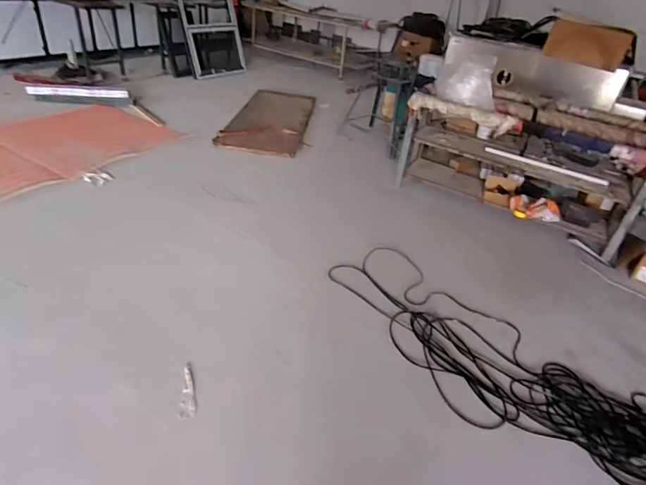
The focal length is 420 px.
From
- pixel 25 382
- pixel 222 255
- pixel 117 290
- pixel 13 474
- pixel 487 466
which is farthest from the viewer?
pixel 222 255

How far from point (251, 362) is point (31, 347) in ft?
3.306

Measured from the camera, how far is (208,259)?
2609mm

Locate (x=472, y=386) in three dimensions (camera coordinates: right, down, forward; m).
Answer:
(0.665, 0.643, 1.866)

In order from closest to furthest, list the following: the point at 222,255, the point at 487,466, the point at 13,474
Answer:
the point at 13,474 < the point at 487,466 < the point at 222,255

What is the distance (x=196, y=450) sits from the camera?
58.23 inches

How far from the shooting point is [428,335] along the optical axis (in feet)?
6.906

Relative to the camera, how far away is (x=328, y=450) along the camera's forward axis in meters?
1.517

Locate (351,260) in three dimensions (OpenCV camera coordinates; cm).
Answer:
(17.5, 11.5, 261.1)

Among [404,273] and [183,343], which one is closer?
[183,343]

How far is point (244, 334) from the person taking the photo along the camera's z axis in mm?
2095

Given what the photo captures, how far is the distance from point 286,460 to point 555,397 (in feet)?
3.976

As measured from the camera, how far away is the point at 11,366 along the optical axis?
180.2 centimetres

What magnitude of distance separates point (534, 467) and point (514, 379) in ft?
1.311

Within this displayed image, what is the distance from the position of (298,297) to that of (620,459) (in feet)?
5.210

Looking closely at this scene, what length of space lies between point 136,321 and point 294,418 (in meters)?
1.041

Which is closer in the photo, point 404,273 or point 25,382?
point 25,382

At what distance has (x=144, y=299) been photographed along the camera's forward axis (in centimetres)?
230.3

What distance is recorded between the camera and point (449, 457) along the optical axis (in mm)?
1586

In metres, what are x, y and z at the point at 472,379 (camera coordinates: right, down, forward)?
(0.676, 0.622, 1.899)

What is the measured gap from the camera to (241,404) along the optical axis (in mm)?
1658

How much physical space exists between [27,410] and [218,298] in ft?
3.169

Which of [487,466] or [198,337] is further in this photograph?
[198,337]
